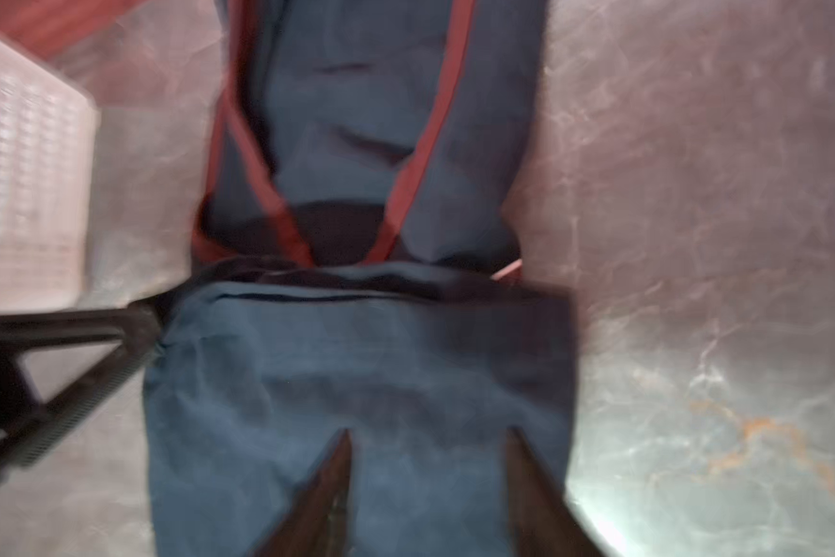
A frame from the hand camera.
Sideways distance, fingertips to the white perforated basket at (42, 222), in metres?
Left by 0.335 metres
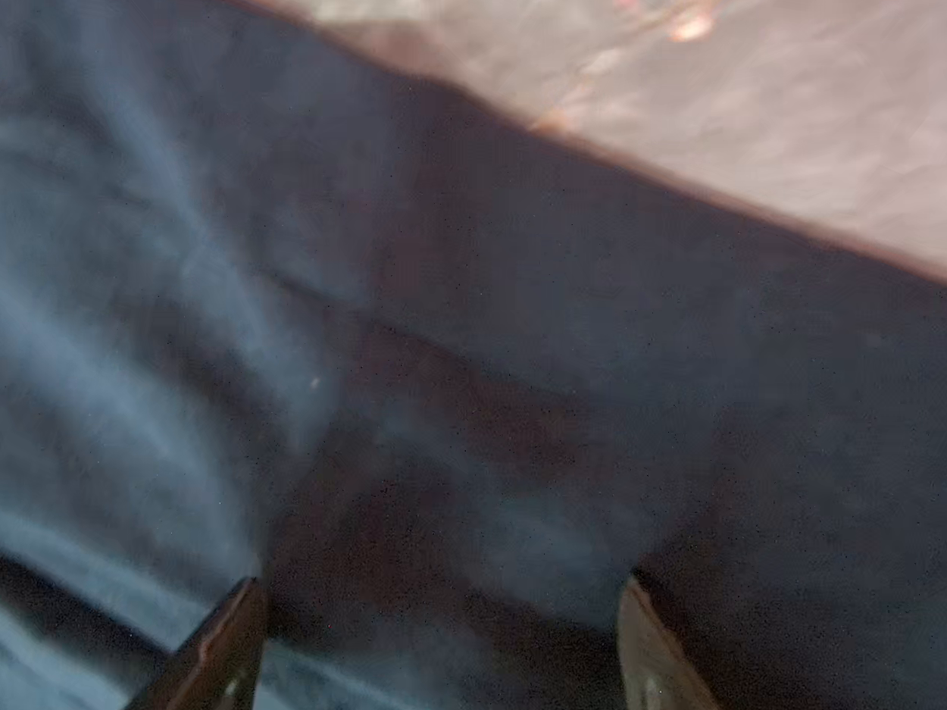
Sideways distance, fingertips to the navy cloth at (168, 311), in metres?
Left by 0.048 metres
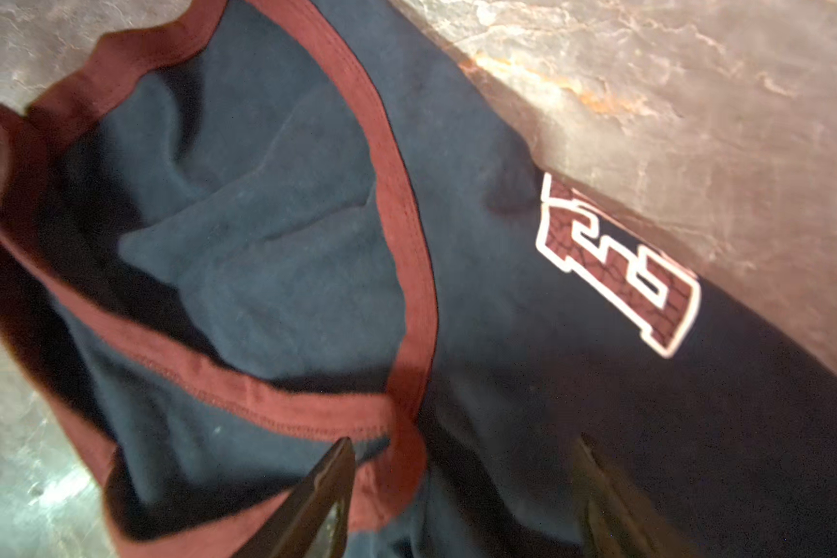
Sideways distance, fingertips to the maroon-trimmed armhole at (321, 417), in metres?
Left by 0.052 metres
